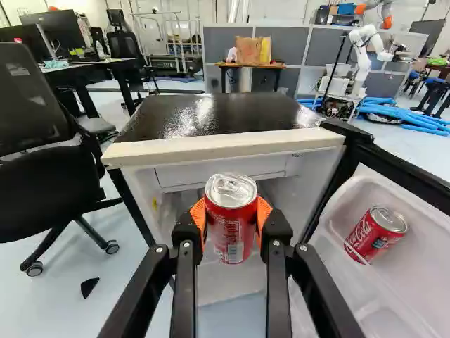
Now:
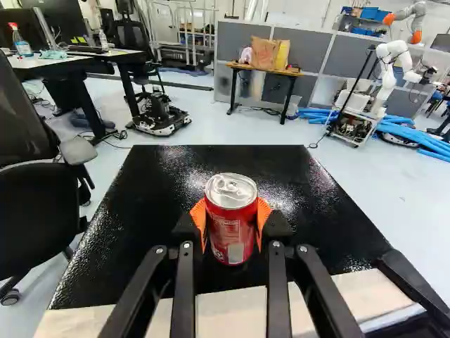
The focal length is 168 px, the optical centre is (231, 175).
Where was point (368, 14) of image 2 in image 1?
[344, 10]
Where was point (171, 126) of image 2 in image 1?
hidden
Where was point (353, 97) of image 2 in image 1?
[333, 81]
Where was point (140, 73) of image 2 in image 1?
[135, 80]
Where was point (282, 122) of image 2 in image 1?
hidden
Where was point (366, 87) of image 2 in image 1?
[345, 72]
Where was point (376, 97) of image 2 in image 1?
[355, 80]
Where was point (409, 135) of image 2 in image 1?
[392, 113]
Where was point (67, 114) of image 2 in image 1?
hidden
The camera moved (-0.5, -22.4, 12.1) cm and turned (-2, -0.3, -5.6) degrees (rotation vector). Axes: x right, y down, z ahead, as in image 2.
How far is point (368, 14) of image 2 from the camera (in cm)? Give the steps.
Match in image 1: (344, 10)
Lens distortion: too large to triangulate
Depth by eye ≈ 553.1 cm
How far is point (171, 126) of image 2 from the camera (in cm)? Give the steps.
Match in image 1: hidden, so can't triangulate
Depth by eye ≈ 203.8 cm
